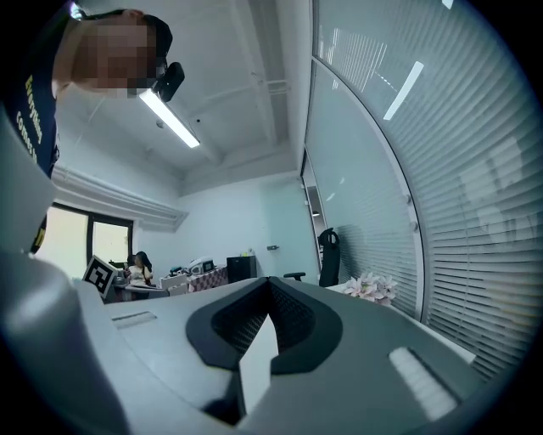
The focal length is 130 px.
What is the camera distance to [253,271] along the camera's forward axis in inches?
84.09

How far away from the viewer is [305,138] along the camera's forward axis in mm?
1555

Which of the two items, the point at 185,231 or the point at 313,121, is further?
the point at 185,231

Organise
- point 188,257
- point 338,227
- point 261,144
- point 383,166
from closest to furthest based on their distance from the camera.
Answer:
1. point 383,166
2. point 338,227
3. point 188,257
4. point 261,144

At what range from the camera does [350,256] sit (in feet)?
2.937

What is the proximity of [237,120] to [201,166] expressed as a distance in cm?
168.6

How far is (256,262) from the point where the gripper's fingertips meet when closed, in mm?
2466

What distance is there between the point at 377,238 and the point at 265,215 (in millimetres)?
2096

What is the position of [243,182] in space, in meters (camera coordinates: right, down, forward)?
(-0.618, -0.717, 2.801)

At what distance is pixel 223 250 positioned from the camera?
8.338ft

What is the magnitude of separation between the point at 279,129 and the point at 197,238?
3.215 metres

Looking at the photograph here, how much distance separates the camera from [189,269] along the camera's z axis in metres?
1.605

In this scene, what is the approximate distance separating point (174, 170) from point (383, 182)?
13.811 ft

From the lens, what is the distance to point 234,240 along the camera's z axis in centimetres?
254.5

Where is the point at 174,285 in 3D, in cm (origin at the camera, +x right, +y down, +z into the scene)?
(-109.6, 81.5, 112.1)

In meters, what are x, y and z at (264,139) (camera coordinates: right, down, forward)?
(-0.174, -1.870, 2.944)

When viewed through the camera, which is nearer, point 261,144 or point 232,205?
point 232,205

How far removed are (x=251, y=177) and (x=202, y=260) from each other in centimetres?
196.7

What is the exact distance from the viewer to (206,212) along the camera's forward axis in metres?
2.792

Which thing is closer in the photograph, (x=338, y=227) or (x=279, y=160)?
(x=338, y=227)

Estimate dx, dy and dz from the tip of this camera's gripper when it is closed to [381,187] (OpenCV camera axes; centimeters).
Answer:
(52.3, -17.7, 37.4)

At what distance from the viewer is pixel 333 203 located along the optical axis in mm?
1110

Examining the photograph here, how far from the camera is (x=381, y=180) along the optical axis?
471mm

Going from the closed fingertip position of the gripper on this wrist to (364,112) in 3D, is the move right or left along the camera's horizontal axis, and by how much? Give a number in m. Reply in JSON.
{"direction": "right", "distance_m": 0.446}

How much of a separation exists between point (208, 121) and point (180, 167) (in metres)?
1.724

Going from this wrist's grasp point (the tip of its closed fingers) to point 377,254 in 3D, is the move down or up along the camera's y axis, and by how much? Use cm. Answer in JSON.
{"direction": "down", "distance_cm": 16.9}

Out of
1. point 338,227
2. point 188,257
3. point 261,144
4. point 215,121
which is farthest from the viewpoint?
point 261,144
